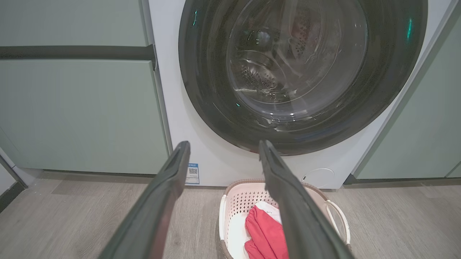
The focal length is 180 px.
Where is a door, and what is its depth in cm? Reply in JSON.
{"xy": [302, 72], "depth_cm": 43.4}
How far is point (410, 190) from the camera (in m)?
0.713
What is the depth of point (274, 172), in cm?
8.3
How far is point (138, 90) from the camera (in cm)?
43.4
